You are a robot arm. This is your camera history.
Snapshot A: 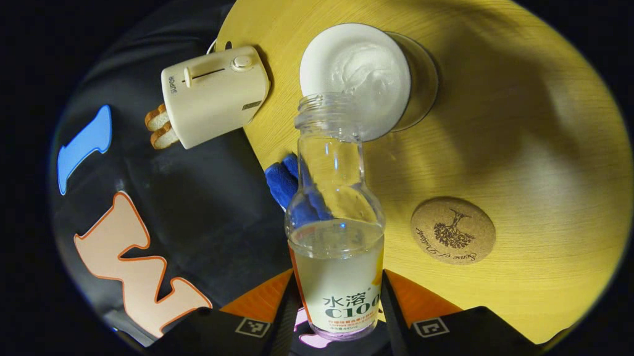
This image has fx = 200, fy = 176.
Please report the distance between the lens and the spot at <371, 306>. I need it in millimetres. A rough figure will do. 96 millimetres
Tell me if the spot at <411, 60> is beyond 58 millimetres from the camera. Yes
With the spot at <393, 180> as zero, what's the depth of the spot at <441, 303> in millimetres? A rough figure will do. -116 millimetres
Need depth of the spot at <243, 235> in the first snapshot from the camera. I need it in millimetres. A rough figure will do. 425 millimetres
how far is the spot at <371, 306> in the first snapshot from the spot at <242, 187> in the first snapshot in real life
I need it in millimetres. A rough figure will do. 423 millimetres
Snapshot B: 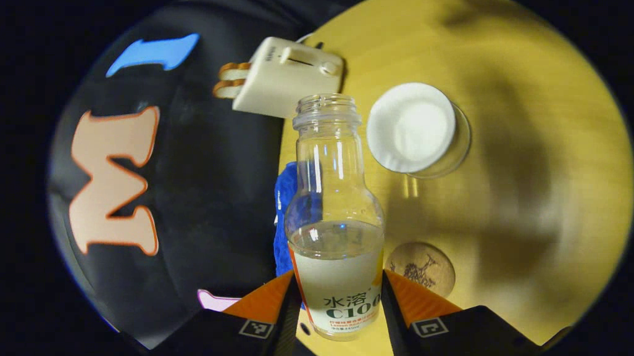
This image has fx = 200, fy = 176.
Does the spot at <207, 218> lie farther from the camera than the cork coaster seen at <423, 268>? Yes
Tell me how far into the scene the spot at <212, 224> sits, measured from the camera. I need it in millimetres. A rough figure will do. 408 millimetres
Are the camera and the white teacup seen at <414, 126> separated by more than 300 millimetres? No
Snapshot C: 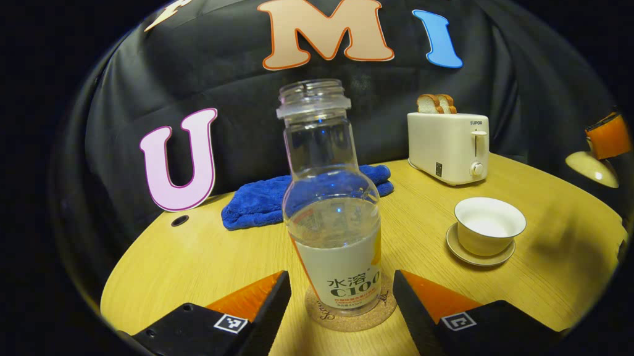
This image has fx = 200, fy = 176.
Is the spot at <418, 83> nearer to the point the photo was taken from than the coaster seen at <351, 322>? No
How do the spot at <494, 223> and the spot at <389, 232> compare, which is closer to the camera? The spot at <494, 223>
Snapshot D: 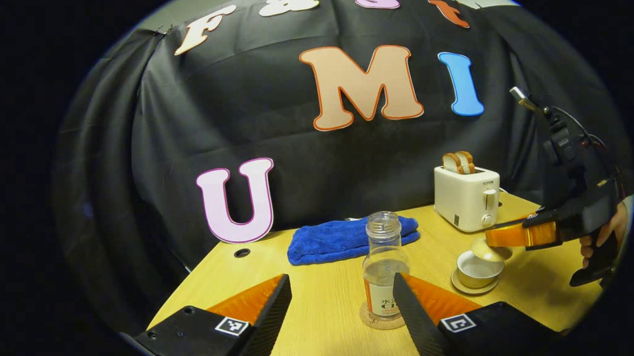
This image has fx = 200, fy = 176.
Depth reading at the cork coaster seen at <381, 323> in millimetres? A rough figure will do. 184 millimetres
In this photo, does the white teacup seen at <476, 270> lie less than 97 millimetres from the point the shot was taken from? No
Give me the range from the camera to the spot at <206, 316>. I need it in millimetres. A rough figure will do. 61 millimetres
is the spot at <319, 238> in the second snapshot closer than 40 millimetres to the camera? No
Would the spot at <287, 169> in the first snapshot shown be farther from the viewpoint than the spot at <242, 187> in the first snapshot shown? No
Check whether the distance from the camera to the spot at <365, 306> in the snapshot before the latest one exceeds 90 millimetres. Yes
